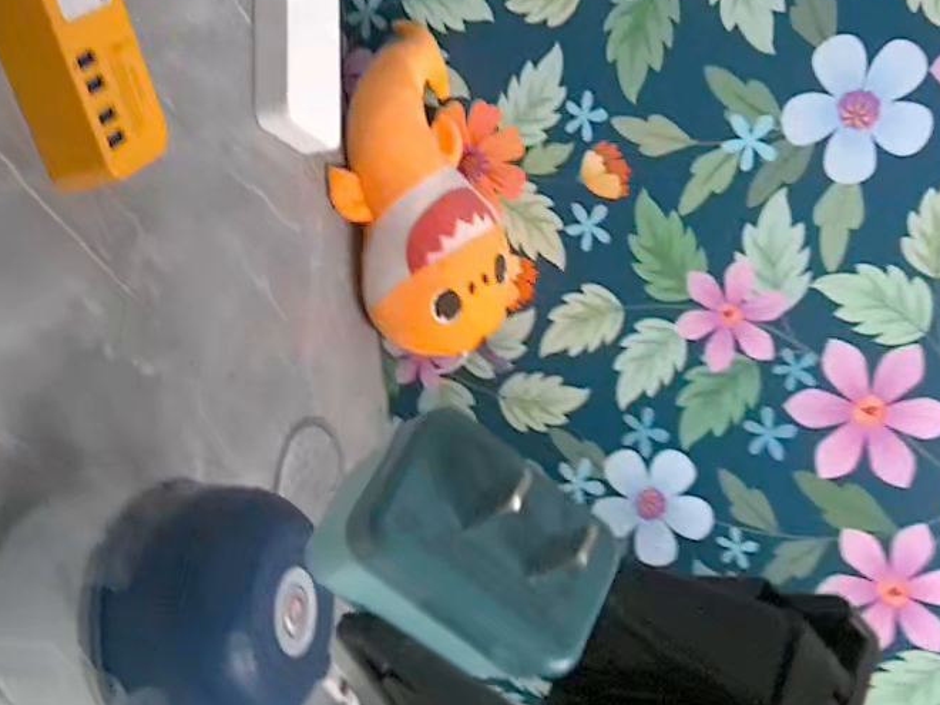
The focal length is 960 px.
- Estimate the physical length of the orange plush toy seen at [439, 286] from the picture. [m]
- I'd say 0.198m.
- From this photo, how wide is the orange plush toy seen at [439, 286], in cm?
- Roughly 8.6cm.
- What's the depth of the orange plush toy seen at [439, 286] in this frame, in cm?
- 64.0cm.
